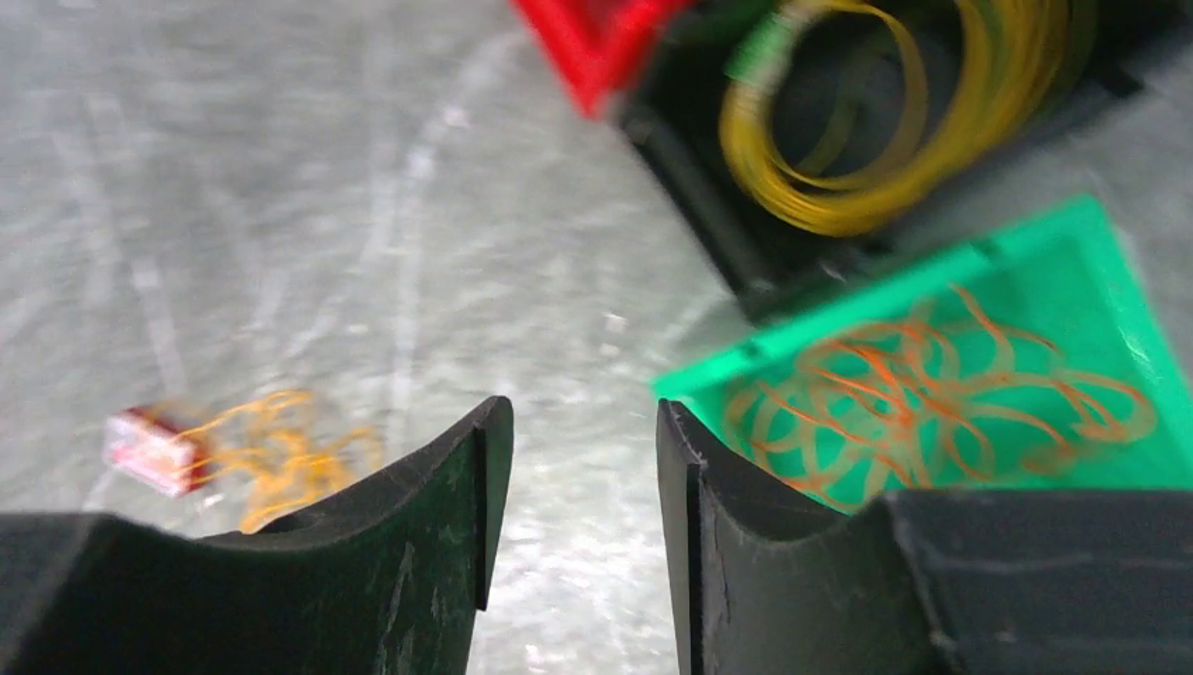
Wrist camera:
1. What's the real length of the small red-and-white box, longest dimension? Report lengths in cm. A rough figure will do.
~8 cm
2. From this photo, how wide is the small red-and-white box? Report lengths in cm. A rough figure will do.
~5 cm
